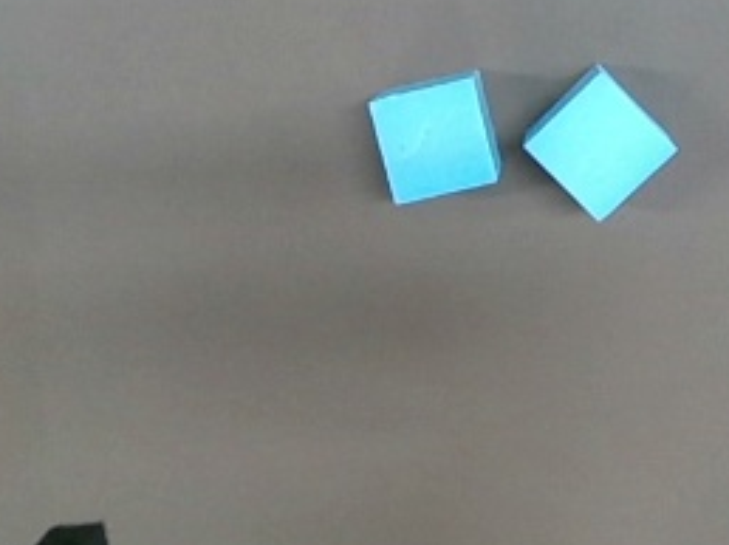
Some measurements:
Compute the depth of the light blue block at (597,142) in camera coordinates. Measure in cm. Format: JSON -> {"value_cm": 60.4}
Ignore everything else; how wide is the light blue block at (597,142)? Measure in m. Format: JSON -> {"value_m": 0.064}
